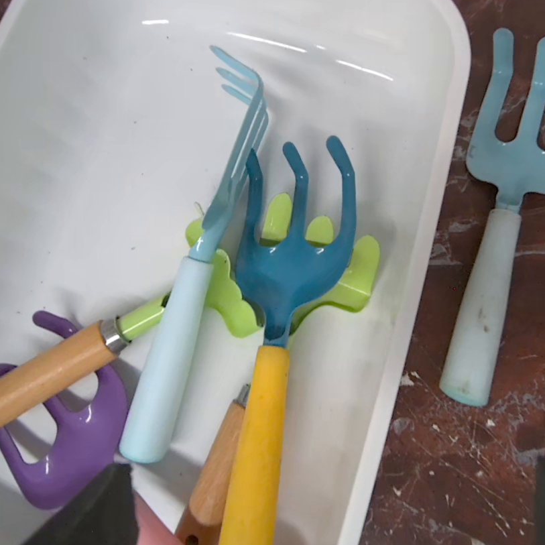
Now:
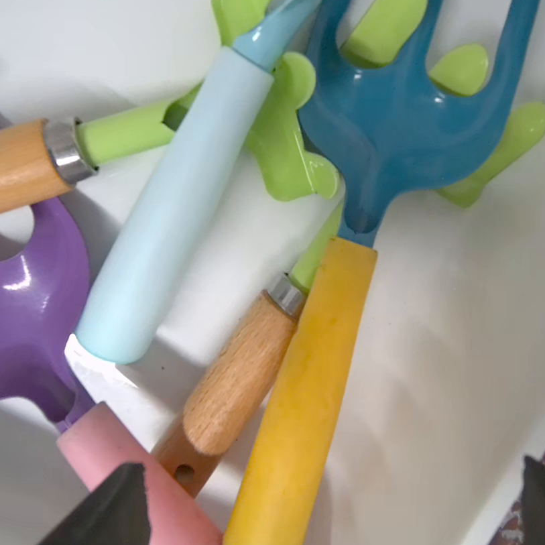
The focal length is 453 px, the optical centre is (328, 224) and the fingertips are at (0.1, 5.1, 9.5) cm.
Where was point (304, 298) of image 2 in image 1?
[248, 390]
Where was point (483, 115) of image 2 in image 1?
[339, 252]
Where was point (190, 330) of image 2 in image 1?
[195, 441]
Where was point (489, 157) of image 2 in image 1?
[343, 274]
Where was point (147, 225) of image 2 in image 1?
[154, 368]
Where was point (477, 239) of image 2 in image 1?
[375, 332]
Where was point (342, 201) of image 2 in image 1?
[265, 325]
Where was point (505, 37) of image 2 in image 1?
[344, 207]
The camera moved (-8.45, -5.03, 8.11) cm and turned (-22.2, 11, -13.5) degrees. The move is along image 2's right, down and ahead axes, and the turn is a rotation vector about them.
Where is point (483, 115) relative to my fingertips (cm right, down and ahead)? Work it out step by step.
Same point in image 1: (339, 252)
Lens distortion: small
With the camera's turn undone = (339, 252) rotated by (22.2, -11, 13.5) degrees = (264, 62)
Shift in x = 264 − 483 = -219 px
Pixels from centre = 264 − 328 = -64 px
Depth = (focal length × move right − pixels from centre × move ahead) / shift = (453 × (-8.45) − (-64) × 8.11) / (-219) = (-3827.85 − (-519.04)) / (-219) = -3308.81 / (-219) = 15.1 cm
Right of the camera ≈ 5.2 cm
Down from the camera ≈ -3.4 cm
Offset = (right, down, depth) − fingertips = (5.2, -3.4, 15.1) − (0.1, 5.1, 9.5) = (5.1, -8.5, 5.6) cm
Would closing now pinch that exact spot? no
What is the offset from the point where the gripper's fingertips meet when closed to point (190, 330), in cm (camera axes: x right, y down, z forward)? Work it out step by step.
Same point in image 1: (195, 441)
Lens distortion: small, but non-square pixels can throw off triangulation
Depth by eye ≈ 17.5 cm
Right of the camera ≈ -5.3 cm
Down from the camera ≈ 3.8 cm
Offset = (right, down, depth) − fingertips = (-5.3, 3.8, 17.5) − (0.1, 5.1, 9.5) = (-5.4, -1.3, 8.0) cm
Would closing now pinch that exact spot? no
